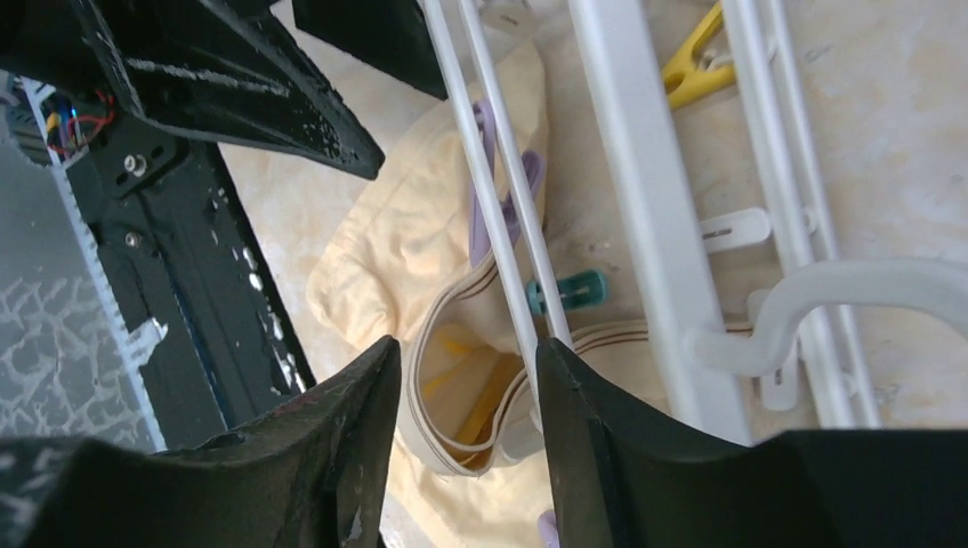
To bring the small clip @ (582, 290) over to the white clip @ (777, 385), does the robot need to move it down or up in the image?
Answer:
Down.
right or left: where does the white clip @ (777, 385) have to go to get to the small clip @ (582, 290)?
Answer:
Left.
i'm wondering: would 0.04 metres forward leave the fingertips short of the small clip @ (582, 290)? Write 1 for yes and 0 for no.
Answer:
1
